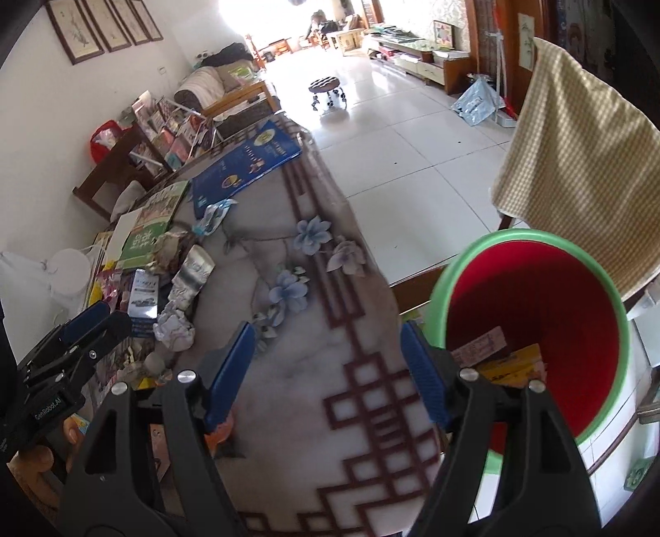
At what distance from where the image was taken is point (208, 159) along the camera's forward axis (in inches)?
24.04

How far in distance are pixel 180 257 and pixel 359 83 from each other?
2.846m

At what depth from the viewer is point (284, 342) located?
0.285 metres

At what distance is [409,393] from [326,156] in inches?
67.58

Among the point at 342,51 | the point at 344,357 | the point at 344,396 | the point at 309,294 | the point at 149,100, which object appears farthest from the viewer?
the point at 342,51

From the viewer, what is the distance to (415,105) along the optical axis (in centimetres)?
182.7

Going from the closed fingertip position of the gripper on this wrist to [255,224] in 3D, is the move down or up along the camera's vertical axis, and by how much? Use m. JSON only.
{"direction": "up", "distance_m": 0.093}

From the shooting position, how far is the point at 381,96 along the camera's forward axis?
6.751ft

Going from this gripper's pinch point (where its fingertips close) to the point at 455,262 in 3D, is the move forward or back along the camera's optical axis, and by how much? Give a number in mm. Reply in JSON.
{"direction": "forward", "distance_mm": 85}

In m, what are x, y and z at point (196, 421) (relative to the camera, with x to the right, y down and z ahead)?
(-0.039, 0.048, 0.057)

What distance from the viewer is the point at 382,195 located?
135.5 cm

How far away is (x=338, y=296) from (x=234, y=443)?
0.746 ft

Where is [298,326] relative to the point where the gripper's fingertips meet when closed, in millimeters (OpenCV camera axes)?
(-36, 43, 161)

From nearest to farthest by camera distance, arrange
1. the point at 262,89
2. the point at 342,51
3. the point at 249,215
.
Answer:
1. the point at 249,215
2. the point at 262,89
3. the point at 342,51

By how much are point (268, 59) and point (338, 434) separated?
5977 mm

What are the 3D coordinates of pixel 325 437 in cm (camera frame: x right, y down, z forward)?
(-0.3, 18.3, 21.4)

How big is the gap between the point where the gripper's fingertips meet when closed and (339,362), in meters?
0.146

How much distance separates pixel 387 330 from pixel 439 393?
197 millimetres

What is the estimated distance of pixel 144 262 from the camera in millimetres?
450

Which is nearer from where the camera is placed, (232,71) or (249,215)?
(249,215)

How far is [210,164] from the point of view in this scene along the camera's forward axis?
58.8 cm

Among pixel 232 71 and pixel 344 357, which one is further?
pixel 232 71

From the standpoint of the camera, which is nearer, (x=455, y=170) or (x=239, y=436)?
(x=239, y=436)

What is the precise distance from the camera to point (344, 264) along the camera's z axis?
316 millimetres

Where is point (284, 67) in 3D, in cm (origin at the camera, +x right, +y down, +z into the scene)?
(-80.4, -345.9, 360.1)

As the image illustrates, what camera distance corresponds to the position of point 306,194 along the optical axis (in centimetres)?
40.6

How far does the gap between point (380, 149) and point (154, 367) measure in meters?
1.704
